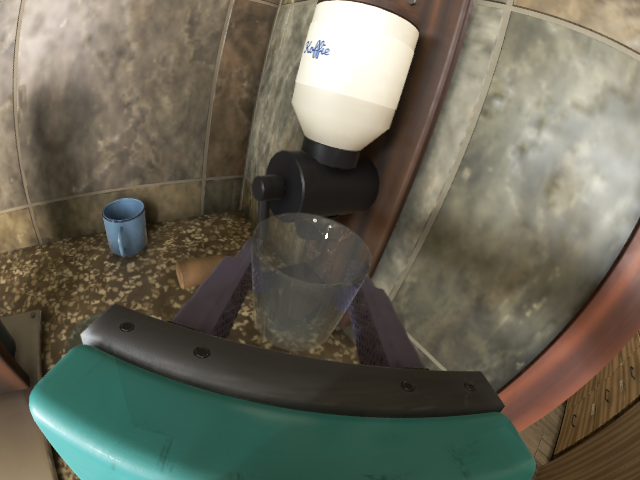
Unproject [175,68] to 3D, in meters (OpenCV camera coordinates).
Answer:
(-0.258, -0.307, 0.380)

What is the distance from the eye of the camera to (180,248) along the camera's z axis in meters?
0.488

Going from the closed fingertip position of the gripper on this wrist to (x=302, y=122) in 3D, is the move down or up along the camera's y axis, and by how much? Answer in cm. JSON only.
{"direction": "up", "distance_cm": 12.7}

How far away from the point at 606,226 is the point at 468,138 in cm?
15.5

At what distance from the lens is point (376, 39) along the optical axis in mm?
173

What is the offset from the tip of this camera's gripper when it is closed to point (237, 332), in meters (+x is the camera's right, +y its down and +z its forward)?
(-0.108, 0.116, 0.167)

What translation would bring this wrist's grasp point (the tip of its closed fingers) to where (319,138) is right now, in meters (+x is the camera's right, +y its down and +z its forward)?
(0.012, -0.110, 0.032)

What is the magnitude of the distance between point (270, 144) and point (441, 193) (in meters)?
0.352

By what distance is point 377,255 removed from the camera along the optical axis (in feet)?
1.078

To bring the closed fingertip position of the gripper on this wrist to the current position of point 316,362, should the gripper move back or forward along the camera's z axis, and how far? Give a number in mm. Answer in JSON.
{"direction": "back", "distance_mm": 134}

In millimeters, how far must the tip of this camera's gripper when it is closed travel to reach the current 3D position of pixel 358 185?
117

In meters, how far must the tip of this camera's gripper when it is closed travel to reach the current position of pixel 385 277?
0.169

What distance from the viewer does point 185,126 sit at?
0.460 m

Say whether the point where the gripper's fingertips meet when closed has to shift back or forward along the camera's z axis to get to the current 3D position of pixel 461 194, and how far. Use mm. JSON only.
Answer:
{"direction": "forward", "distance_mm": 39}

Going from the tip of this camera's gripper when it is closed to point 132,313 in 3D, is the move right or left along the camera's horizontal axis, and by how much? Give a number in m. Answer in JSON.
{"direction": "left", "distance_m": 0.045}

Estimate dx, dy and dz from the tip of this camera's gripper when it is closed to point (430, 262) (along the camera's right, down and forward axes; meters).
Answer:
(0.134, 0.006, 0.081)

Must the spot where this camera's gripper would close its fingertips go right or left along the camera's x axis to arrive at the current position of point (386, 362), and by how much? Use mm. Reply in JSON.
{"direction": "right", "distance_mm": 38}

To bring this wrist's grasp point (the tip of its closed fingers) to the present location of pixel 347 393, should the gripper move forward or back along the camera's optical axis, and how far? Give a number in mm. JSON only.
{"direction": "back", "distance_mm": 143}

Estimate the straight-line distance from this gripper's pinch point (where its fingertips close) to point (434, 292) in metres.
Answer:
0.168

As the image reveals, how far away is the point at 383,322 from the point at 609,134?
237 mm
